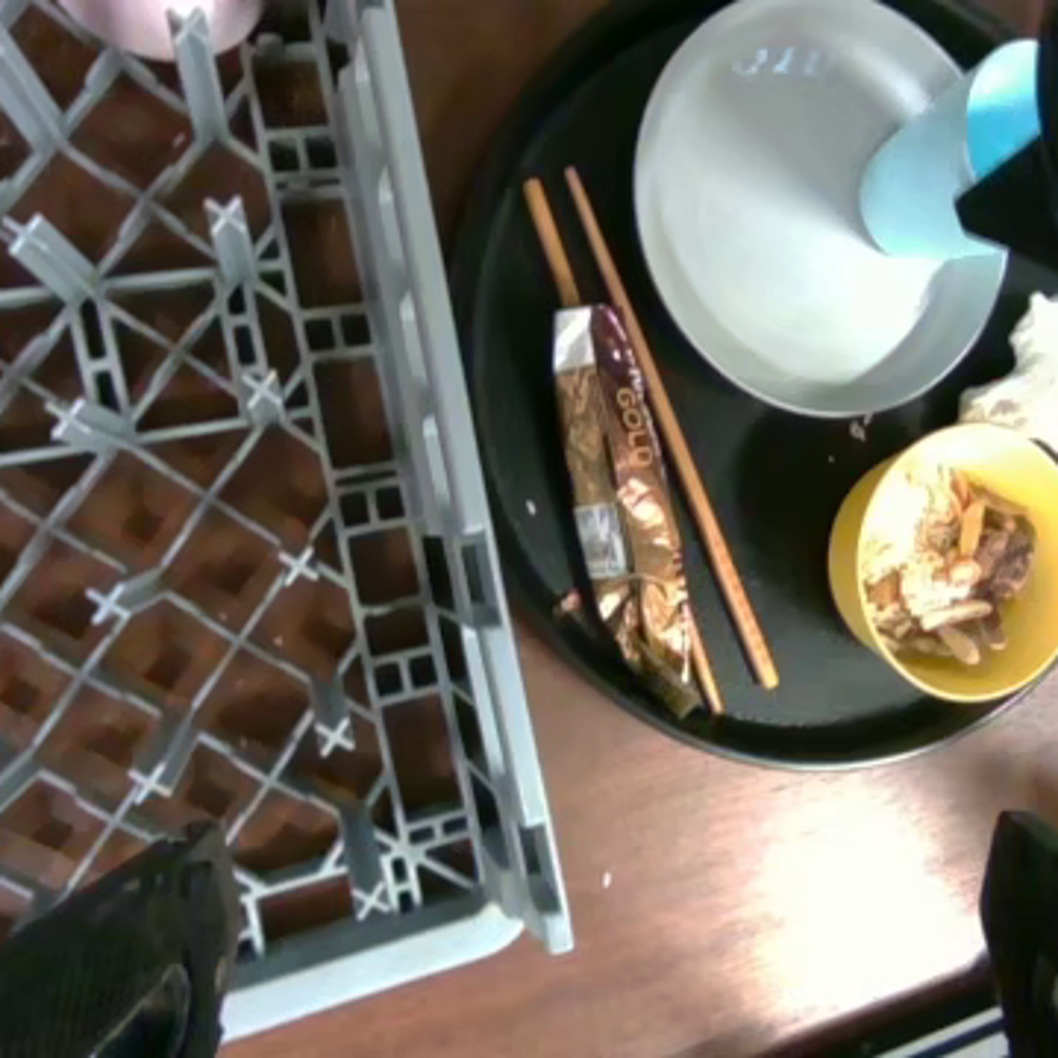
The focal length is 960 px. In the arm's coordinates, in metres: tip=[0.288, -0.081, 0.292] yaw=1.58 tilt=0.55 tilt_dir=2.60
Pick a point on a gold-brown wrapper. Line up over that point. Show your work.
Gold-brown wrapper: pixel (624, 524)
Spot straight below the gripper: (386, 618)
Error right in the image ≈ 0.092 m
Error up in the image ≈ 0.038 m
Image right, in the arm's axes = (cos(yaw), sin(yaw)) = (cos(1.58), sin(1.58)) = (-0.009, 1.000)
Image up, in the arm's axes = (-sin(yaw), cos(yaw)) = (-1.000, -0.009)
Move = error right * image right + error up * image up = 0.092 * (-0.009, 1.000) + 0.038 * (-1.000, -0.009) = (-0.039, 0.092) m
Target = tip + move = (0.288, -0.081) + (-0.039, 0.092) = (0.249, 0.011) m
Distance to move = sqrt((-0.039)^2 + 0.092^2) = 0.100 m
Lined up to begin with (within 0.02 m)? 0.100 >= 0.02, so no
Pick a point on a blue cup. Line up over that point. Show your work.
Blue cup: pixel (977, 127)
Spot straight below the gripper: (386, 618)
Error right in the image ≈ 0.206 m
Error up in the image ≈ 0.187 m
Image right, in the arm's axes = (cos(yaw), sin(yaw)) = (cos(1.58), sin(1.58)) = (-0.009, 1.000)
Image up, in the arm's axes = (-sin(yaw), cos(yaw)) = (-1.000, -0.009)
Move = error right * image right + error up * image up = 0.206 * (-0.009, 1.000) + 0.187 * (-1.000, -0.009) = (-0.189, 0.204) m
Target = tip + move = (0.288, -0.081) + (-0.189, 0.204) = (0.099, 0.123) m
Distance to move = sqrt((-0.189)^2 + 0.204^2) = 0.278 m
Lined up to begin with (within 0.02 m)? 0.278 >= 0.02, so no
